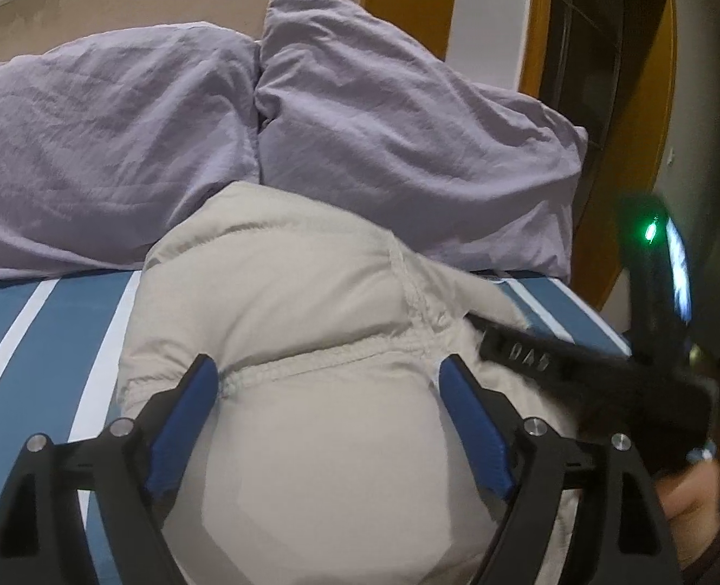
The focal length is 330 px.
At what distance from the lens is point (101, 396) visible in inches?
7.60

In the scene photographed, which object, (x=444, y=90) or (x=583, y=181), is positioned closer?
(x=444, y=90)

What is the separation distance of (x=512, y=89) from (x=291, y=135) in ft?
1.64

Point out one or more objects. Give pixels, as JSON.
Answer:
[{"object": "beige quilted puffer jacket", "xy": [310, 410]}, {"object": "bed", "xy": [6, 356]}]

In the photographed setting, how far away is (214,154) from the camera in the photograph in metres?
0.33

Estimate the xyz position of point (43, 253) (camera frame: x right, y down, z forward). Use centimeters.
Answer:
(-36.6, -4.1, 25.5)

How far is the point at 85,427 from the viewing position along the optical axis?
16.6 centimetres

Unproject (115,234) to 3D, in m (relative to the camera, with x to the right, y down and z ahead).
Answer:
(-0.275, -0.063, 0.299)

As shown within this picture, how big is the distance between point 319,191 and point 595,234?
144.7 cm

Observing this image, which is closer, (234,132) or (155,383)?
(155,383)

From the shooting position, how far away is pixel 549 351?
0.13 meters

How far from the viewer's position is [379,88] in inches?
13.45

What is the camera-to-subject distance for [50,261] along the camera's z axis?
265 mm

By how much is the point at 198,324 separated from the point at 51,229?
12.71 inches

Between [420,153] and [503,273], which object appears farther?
[503,273]

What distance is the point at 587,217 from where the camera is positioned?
1.28 m

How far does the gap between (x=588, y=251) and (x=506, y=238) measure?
118.2 cm

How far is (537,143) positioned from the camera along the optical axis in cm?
48.0
